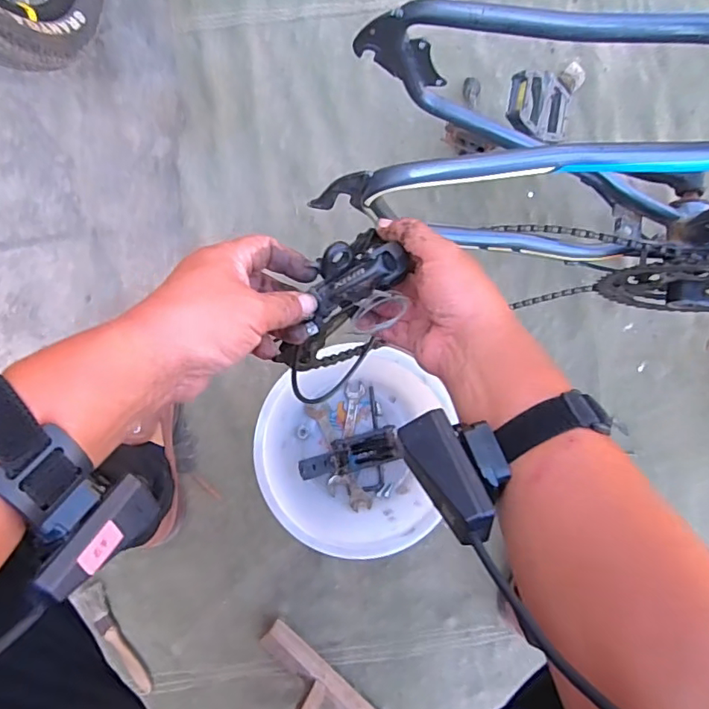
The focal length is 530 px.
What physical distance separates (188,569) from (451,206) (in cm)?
61.2

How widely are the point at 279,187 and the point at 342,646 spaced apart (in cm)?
62.4

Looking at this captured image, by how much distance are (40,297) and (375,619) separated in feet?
2.047

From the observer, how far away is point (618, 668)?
22.9cm

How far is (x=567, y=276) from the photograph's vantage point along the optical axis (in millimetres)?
762

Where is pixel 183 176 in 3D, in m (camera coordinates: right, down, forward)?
(-0.239, -0.249, 0.731)

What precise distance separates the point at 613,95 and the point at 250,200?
0.539 meters

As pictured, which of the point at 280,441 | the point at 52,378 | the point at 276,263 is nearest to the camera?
the point at 52,378

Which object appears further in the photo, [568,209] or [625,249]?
[568,209]

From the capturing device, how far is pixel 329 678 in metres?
0.706

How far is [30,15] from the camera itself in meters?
0.527

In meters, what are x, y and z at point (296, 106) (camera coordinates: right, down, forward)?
(-0.082, -0.349, 0.734)

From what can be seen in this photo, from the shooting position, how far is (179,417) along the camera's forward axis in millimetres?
720

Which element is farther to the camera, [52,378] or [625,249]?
[625,249]

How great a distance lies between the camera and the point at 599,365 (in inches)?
30.40

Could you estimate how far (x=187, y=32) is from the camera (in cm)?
72.3

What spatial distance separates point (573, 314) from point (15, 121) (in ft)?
2.669

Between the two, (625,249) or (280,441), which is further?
(280,441)

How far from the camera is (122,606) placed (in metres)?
0.710

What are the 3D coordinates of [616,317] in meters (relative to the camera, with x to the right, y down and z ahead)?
(0.367, -0.053, 0.758)

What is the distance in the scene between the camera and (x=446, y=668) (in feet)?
2.288

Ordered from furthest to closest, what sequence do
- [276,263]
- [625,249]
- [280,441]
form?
[280,441]
[625,249]
[276,263]

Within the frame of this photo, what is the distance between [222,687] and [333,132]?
76.3cm
